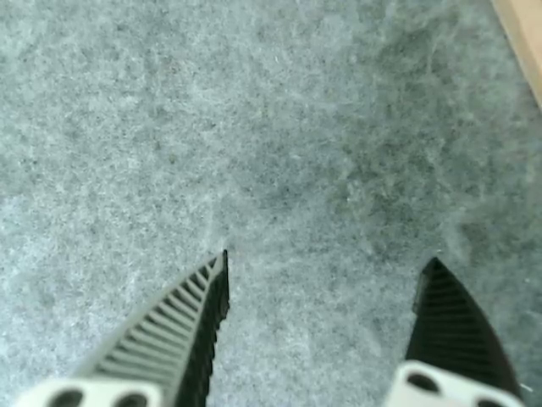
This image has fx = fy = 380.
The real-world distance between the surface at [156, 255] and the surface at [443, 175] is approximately 11.9 centimetres.
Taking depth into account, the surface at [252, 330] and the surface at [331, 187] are 6.7 centimetres apart.
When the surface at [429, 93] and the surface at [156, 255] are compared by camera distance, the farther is the surface at [156, 255].
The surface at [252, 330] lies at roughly 15.8 centimetres from the camera.
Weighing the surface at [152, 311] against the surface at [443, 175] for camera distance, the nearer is the surface at [152, 311].
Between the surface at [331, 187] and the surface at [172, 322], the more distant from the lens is the surface at [331, 187].
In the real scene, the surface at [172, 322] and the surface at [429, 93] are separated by 11.7 centimetres, point to point.
